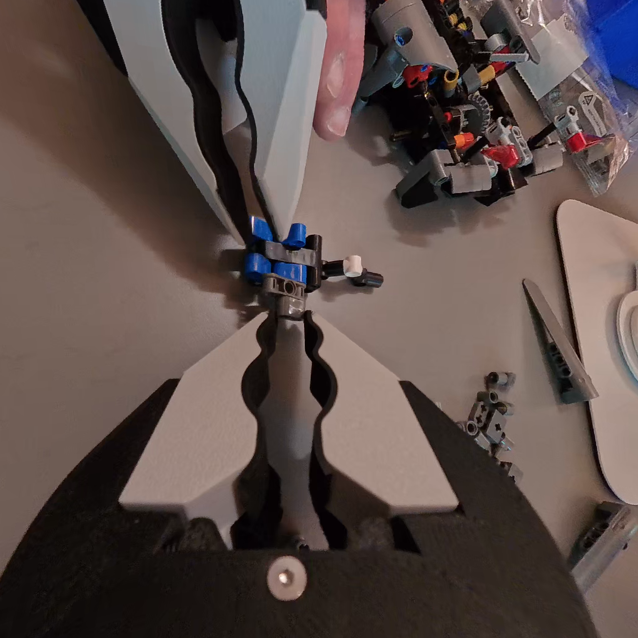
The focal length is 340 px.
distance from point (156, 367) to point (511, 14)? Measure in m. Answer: It comes to 0.287 metres.
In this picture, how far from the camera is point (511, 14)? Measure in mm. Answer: Around 229 millimetres.
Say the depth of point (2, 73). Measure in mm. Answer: It's roughly 132 millimetres from the lens.
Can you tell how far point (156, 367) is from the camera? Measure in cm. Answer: About 12.7 centimetres from the camera.
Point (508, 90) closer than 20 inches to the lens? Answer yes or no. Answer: Yes.
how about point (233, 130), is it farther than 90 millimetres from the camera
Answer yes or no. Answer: Yes.
